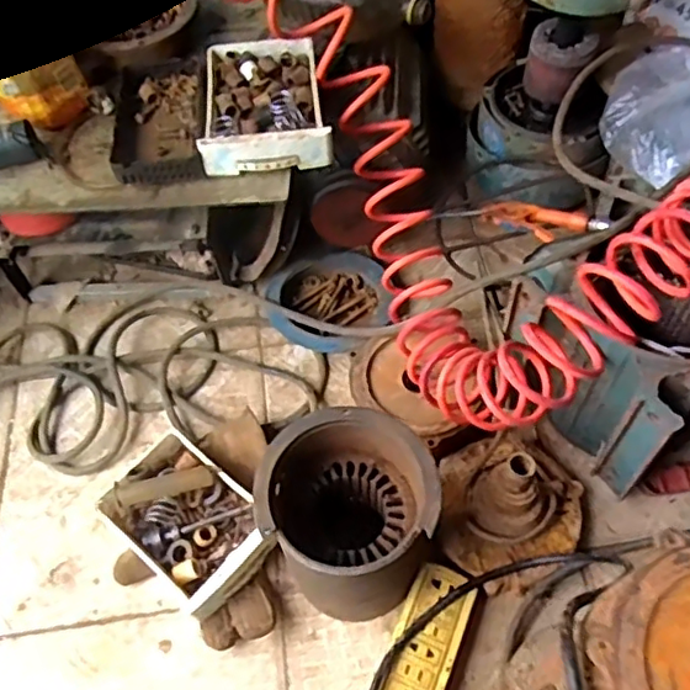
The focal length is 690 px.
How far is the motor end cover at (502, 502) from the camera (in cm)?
68.6
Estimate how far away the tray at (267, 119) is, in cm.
75.1
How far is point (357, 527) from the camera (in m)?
0.58
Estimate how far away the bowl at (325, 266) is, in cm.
88.6
